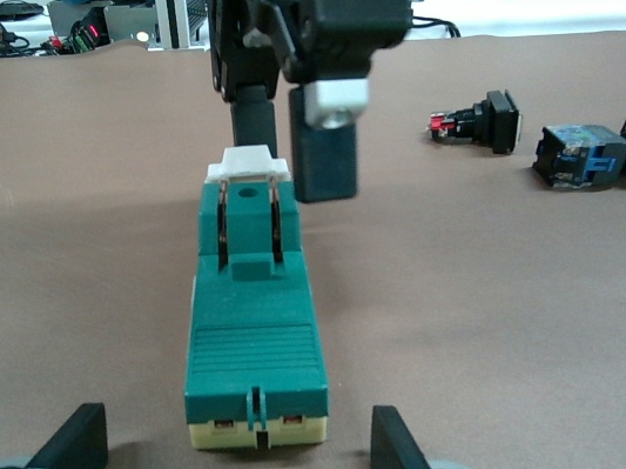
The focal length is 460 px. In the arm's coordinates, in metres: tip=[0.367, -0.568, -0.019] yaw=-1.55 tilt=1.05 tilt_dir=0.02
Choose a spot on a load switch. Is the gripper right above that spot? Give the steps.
Load switch: pixel (254, 315)
Going straight down, the gripper lands at: (238, 433)
Gap right in the image: about 0.007 m
Gap up in the image: about 0.020 m
Image right, in the arm's axes = (cos(yaw), sin(yaw)) = (cos(-1.55), sin(-1.55)) = (0.021, -1.000)
Image up, in the arm's axes = (-sin(yaw), cos(yaw)) = (1.000, 0.021)
Move = gap right * image right + gap up * image up = 0.007 * (0.021, -1.000) + 0.020 * (1.000, 0.021) = (0.020, -0.007) m
Target = tip + move = (0.367, -0.568) + (0.020, -0.007) = (0.387, -0.575) m
Length of the move = sqrt(0.020^2 + (-0.007)^2) = 0.021 m
Lined up (within 0.02 m)? 0.021 >= 0.02, so no
